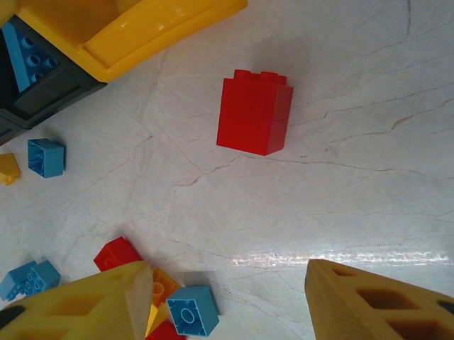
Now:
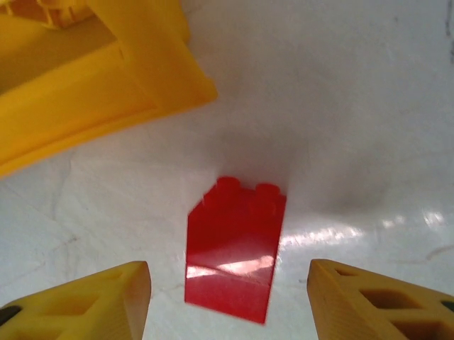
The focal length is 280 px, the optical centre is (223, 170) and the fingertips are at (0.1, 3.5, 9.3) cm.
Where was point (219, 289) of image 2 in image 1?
[239, 131]
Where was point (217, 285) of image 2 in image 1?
[237, 128]
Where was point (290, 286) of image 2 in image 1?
[293, 161]
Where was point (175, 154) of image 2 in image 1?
[223, 65]
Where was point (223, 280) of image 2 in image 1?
[241, 122]
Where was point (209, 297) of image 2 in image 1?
[232, 138]
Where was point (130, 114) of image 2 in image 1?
[197, 15]
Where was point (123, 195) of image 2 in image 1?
[187, 98]
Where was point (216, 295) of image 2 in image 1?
[236, 135]
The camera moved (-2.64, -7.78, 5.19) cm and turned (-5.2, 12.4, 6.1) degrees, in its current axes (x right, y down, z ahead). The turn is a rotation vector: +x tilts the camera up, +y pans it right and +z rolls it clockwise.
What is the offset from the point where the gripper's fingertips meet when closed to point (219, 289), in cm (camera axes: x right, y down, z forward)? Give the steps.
Same point in image 1: (239, 131)
Lens distortion: small
Without the rotation = (239, 131) rotated by (5.2, -12.4, -6.1) degrees = (172, 106)
Shift in y = 106 - 289 = -183 px
Pixels from centre = 106 - 170 = -64 px
Depth = (focal length · move down - pixels from centre · move ahead) / shift = (280 · (-7.78) - (-64) · 5.19) / (-183) = (-2178.4 - (-332.16)) / (-183) = -1846.24 / (-183) = 10.1 cm
Right of the camera = (x - centre x) · depth / focal length = (219 - 223) · 10.1 / 280 = -0.1 cm
Down from the camera = (y - centre y) · depth / focal length = (289 - 170) · 10.1 / 280 = 4.3 cm
From the fingertips = (right, down, depth) - fingertips = (-0.1, 4.3, 10.1) - (0.1, 3.5, 9.3) = (-0.2, 0.8, 0.8) cm
Between the fingers? maybe
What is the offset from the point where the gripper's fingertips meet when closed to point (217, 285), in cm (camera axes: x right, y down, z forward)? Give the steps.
Same point in image 1: (237, 128)
Lens distortion: small
Without the rotation = (237, 128) rotated by (5.2, -12.4, -6.1) degrees = (170, 103)
Shift in y = 103 - 285 = -182 px
Pixels from centre = 103 - 170 = -67 px
Depth = (focal length · move down - pixels from centre · move ahead) / shift = (280 · (-7.78) - (-67) · 5.19) / (-182) = (-2178.4 - (-347.73)) / (-182) = -1830.67 / (-182) = 10.1 cm
Right of the camera = (x - centre x) · depth / focal length = (217 - 223) · 10.1 / 280 = -0.2 cm
Down from the camera = (y - centre y) · depth / focal length = (285 - 170) · 10.1 / 280 = 4.1 cm
From the fingertips = (right, down, depth) - fingertips = (-0.2, 4.1, 10.1) - (0.1, 3.5, 9.3) = (-0.3, 0.6, 0.8) cm
Between the fingers? yes
